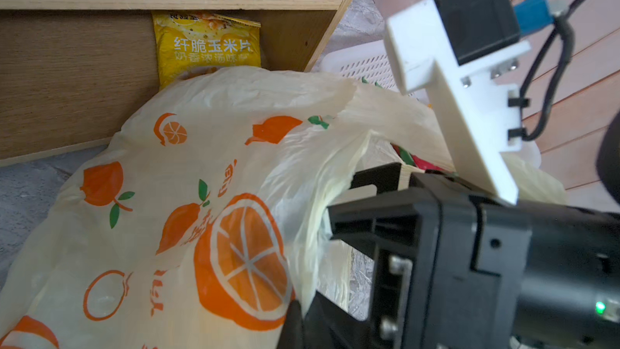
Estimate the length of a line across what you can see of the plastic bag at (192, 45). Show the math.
True span ~ 12.4 cm
Edge pixels: (157, 50), (259, 38)
Apparent span = sqrt((259 - 157)**2 + (50 - 38)**2) = 103 px
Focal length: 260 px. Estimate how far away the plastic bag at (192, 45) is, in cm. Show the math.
Depth = focal length * true span / apparent span = 260 * 12.4 / 103 = 31.3 cm
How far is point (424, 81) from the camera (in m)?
0.115
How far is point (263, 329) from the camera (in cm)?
10.3
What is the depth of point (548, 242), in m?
0.105
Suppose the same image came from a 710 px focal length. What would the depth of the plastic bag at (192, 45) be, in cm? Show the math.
Depth = focal length * true span / apparent span = 710 * 12.4 / 103 = 85.5 cm
